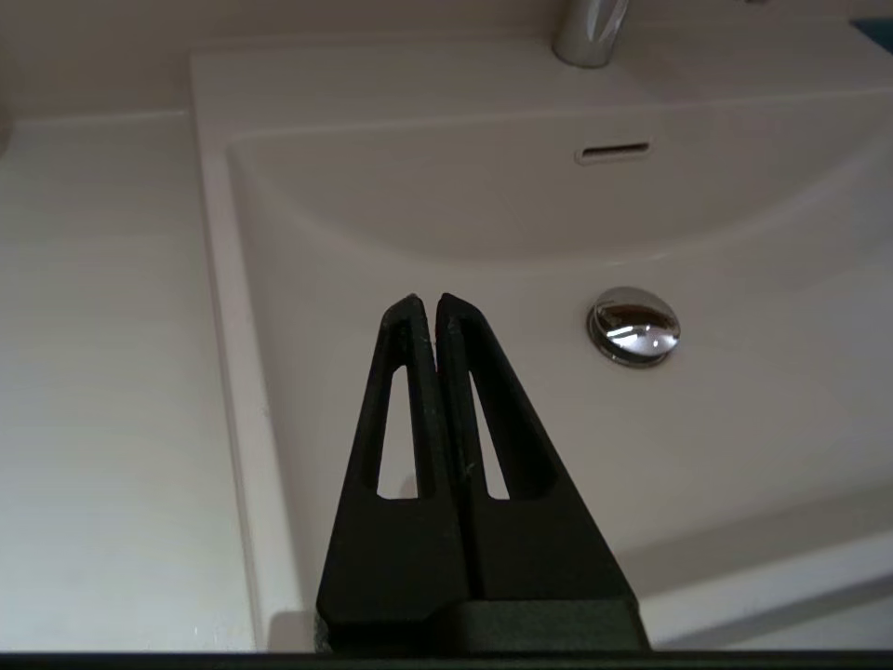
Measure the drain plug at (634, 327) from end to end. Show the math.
Actual size ≈ 6.6 cm
Endpoints: (593, 307), (673, 347)
Apparent size = √((673 − 593)² + (347 − 307)²) = 89 px
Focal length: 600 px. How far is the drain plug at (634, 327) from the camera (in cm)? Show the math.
Depth = focal length × actual size / apparent size = 600 × 6.6 / 89 = 44.5 cm
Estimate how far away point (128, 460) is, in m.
0.30
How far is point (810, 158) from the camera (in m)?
0.49
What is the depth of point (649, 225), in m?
0.50
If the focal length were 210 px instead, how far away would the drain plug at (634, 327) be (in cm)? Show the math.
Depth = focal length × actual size / apparent size = 210 × 6.6 / 89 = 15.6 cm
